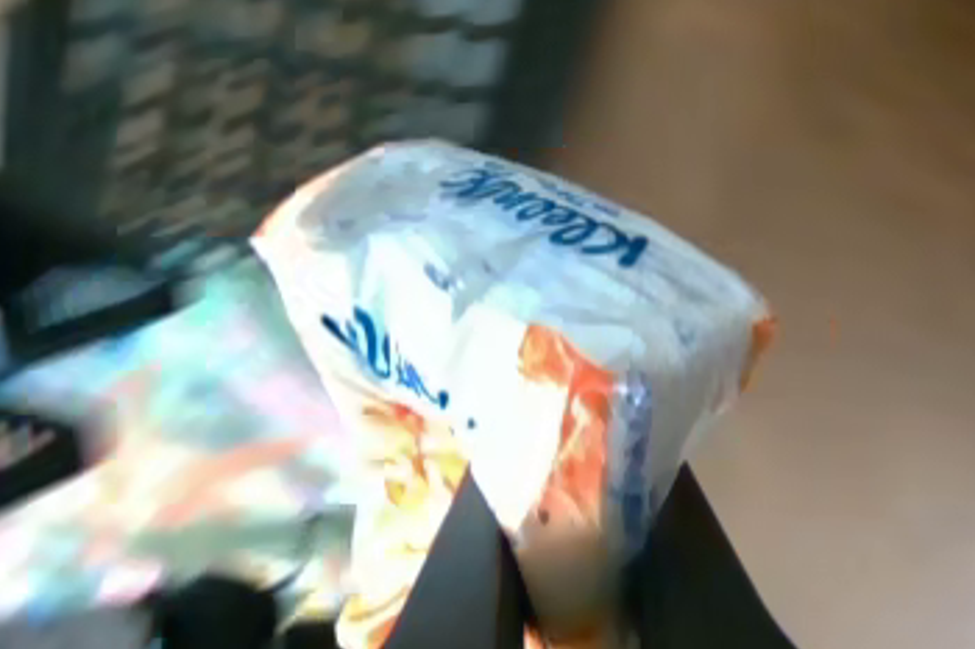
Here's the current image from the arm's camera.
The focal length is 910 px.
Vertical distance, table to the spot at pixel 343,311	15.9 cm.
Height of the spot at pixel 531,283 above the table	14.4 cm.
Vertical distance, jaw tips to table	13.5 cm.
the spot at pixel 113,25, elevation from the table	24.1 cm.
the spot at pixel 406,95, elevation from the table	9.9 cm.
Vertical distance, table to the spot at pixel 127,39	23.4 cm.
